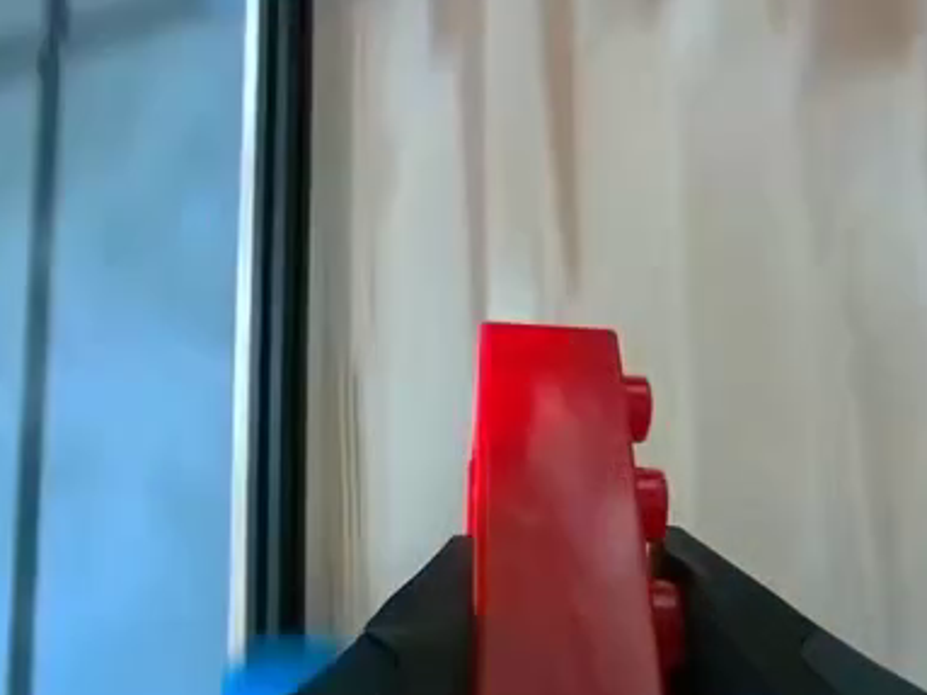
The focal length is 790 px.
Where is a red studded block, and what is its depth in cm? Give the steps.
Pixel: (562, 577)
Edge pixels: (473, 594), (678, 594)
Span in pixels = 678 - 473 = 205 px
Real span ≈ 2.3 cm
Depth = focal length * real span / span in pixels = 790 * 2.3 / 205 = 8.9 cm
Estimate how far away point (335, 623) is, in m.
0.370
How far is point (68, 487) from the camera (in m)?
1.676
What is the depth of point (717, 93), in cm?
32.5
